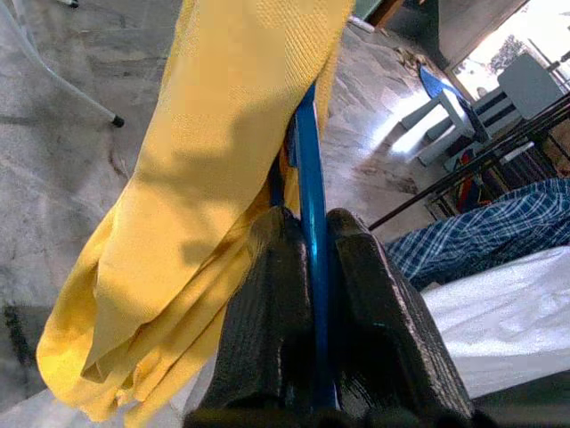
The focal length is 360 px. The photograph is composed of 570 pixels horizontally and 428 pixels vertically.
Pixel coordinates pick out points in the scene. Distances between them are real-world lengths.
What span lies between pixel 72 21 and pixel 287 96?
128.0 centimetres

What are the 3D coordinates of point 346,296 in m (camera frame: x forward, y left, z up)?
(0.064, -0.011, -0.015)

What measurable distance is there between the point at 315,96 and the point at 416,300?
0.054 meters

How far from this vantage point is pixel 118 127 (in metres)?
0.970

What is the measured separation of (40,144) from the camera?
0.849m

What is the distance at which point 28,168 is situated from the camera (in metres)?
0.813

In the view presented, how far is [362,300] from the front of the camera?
6.2 cm

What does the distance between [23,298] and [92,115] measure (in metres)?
0.492

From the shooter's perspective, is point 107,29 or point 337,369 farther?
point 107,29

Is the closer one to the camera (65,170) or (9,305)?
(9,305)

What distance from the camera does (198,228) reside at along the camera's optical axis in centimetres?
12.5

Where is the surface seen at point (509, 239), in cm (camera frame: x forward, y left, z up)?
(47.6, -29.8, -3.5)

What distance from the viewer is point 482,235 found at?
1.642ft

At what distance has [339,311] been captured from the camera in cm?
6.6

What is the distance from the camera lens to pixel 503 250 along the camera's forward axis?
0.484 meters

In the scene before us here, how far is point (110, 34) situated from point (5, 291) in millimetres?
827

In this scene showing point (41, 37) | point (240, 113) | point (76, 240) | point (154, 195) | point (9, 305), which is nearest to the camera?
point (240, 113)

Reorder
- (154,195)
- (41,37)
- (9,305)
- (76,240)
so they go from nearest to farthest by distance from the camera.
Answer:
(154,195), (9,305), (76,240), (41,37)

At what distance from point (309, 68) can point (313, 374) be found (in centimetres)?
6.3

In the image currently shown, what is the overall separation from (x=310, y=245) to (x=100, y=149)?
98.2 cm

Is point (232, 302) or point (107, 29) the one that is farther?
point (107, 29)

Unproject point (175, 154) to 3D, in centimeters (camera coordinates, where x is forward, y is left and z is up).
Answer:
(11.2, 3.4, 1.8)

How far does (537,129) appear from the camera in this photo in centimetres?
100.3
